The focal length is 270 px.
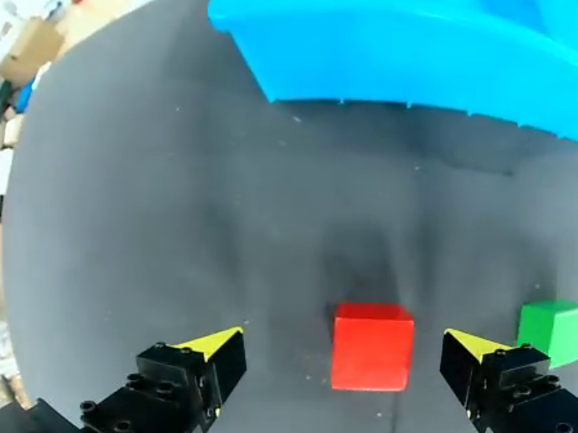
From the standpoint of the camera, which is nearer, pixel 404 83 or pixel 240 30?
pixel 240 30

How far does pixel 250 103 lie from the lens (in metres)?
0.139

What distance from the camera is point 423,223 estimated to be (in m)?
0.113

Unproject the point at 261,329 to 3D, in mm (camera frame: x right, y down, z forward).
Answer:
(-15, 54, 123)

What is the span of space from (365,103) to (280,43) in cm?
5.9

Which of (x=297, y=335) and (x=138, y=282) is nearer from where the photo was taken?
(x=297, y=335)

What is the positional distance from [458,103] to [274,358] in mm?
157

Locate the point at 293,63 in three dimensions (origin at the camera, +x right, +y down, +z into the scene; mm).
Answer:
(-1, -64, 102)

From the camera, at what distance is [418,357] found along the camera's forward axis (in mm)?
106

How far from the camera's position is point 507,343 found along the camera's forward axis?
9.6 cm

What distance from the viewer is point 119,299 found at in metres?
0.142

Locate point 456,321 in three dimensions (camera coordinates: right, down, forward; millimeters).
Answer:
(77, 50, 104)

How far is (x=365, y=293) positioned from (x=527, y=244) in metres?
0.091

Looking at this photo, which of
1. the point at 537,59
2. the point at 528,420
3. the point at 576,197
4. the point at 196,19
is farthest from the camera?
the point at 196,19

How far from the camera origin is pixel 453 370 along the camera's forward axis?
0.240 ft

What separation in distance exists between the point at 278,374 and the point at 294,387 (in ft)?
0.035

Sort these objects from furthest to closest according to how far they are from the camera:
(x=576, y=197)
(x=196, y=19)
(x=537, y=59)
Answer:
(x=196, y=19) > (x=576, y=197) > (x=537, y=59)

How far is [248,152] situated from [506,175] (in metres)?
0.135

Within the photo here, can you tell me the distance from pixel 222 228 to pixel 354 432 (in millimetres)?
126

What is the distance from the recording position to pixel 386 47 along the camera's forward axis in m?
0.081

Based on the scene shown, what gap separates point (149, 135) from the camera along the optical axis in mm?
149

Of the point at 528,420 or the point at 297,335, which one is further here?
the point at 297,335

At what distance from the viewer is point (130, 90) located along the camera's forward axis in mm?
163
